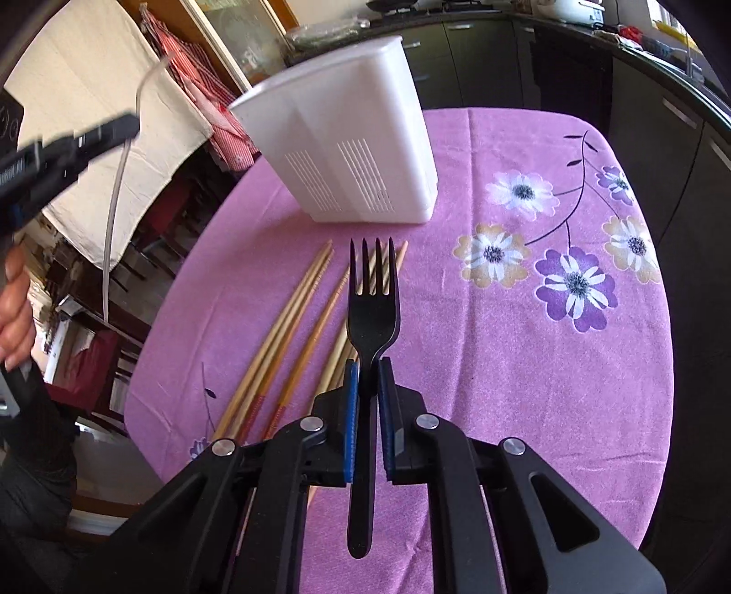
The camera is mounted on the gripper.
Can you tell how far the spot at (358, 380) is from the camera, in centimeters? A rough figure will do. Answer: The camera is 11 centimeters from the spot at (358, 380).
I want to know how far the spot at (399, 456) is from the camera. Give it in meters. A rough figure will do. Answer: About 0.07 meters.
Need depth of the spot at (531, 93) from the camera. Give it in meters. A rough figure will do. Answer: Roughly 1.03 meters from the viewpoint.
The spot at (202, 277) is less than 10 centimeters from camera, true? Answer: no
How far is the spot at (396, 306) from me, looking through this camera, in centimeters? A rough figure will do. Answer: Around 14 centimeters.
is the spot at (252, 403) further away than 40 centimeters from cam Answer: no
